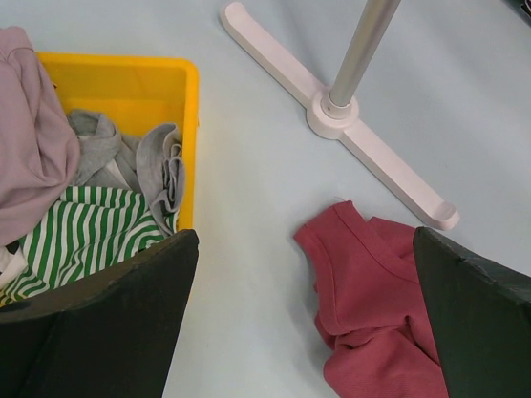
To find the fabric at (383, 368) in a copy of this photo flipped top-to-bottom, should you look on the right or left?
right
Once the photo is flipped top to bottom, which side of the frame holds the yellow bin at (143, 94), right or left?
left
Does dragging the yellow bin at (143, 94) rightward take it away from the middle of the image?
no
